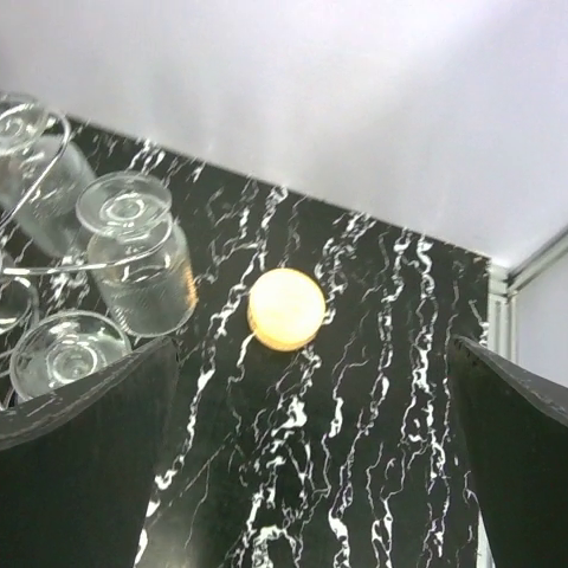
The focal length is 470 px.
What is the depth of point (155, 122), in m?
0.71
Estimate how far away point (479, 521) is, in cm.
58.2
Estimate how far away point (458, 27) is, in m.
0.49
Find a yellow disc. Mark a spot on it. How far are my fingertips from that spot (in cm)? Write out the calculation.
Where the fingertips would meet: pixel (312, 349), depth ≈ 14.9 cm
Yellow disc: pixel (285, 304), depth ≈ 62.3 cm
Forward = object depth - fingertip depth = 62.3 - 14.9 = 47.4 cm
Right of the fingertips ≈ -4.2 cm
Down from the fingertips ≈ 0.2 cm
Total distance = √(forward² + right² + down²) = √(47.4² + (-4.2)² + 0.2²) = 47.6 cm
